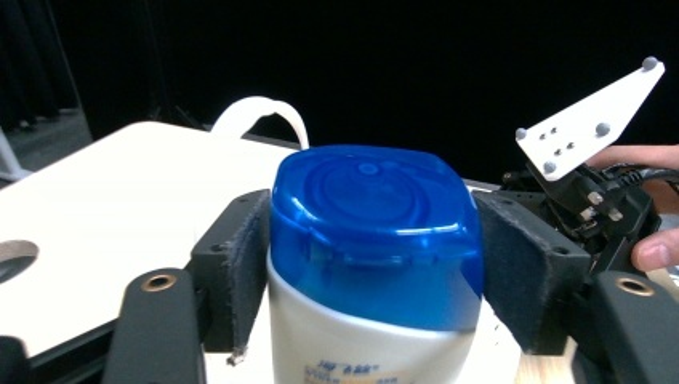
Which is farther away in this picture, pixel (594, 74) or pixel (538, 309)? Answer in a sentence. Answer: That's pixel (594, 74).
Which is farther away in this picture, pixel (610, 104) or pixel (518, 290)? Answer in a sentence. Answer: That's pixel (610, 104).
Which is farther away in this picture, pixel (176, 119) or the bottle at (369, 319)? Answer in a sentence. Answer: That's pixel (176, 119).
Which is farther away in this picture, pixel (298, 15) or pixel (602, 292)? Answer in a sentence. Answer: That's pixel (298, 15).
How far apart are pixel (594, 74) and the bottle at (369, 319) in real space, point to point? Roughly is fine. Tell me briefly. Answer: About 978 mm, straight-line.
